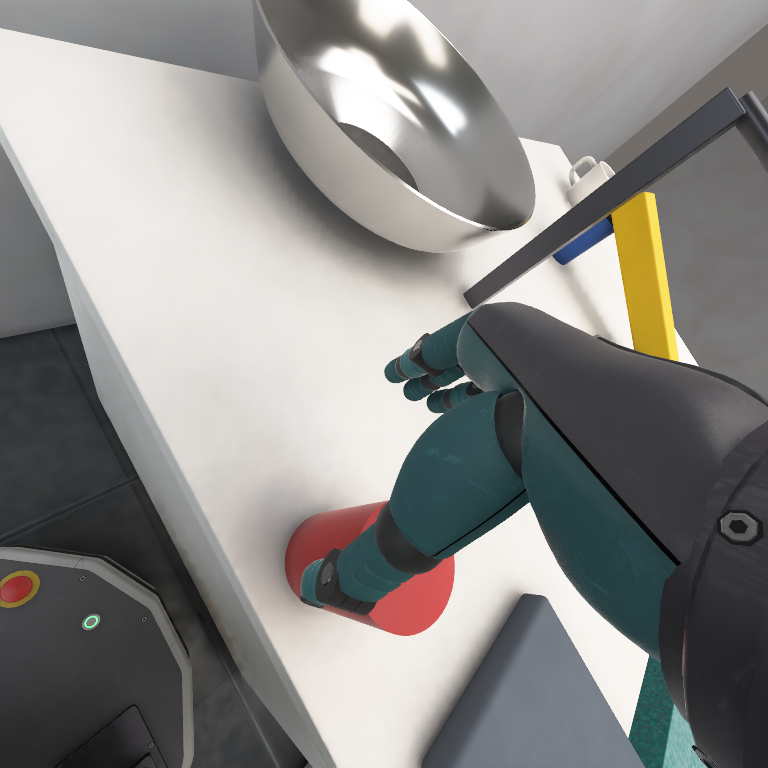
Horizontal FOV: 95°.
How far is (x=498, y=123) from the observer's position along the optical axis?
1.534 ft

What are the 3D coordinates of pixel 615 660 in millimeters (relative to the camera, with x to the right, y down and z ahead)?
(242, 289, 368)

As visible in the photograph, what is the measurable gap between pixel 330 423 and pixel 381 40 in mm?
485

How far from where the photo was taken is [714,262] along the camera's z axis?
3.39 m

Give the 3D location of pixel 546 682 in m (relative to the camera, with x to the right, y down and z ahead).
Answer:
(0.128, 0.236, 0.278)

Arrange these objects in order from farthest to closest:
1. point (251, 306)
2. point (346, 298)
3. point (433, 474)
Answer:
point (346, 298) > point (251, 306) > point (433, 474)

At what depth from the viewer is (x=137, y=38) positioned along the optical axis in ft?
1.48

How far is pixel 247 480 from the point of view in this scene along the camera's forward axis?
0.24 m

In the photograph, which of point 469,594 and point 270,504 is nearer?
point 270,504

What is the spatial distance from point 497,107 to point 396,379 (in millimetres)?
471

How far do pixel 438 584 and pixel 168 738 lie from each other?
67.9 centimetres

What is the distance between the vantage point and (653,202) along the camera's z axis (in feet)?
1.86

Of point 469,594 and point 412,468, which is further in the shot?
point 469,594

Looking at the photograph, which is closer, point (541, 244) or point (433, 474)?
point (433, 474)

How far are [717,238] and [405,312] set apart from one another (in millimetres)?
4474

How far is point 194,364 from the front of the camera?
0.817 ft

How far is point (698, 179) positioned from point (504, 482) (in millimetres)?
4718

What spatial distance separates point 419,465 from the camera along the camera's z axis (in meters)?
0.09

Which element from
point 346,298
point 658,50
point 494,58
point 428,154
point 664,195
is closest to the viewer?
point 346,298

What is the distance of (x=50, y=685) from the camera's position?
50.0 cm

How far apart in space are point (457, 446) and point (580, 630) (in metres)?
0.40

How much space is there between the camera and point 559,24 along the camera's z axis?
812 millimetres

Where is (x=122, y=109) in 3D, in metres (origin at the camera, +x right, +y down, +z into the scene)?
(-0.216, -0.226, 0.290)
